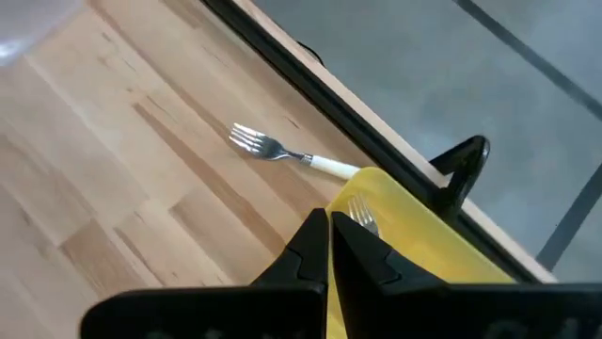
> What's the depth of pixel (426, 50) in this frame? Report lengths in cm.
142.0
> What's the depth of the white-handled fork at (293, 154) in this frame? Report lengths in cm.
31.6
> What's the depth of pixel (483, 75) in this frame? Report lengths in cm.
141.5
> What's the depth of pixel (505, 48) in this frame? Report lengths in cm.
146.9
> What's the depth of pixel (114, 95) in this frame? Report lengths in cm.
31.6
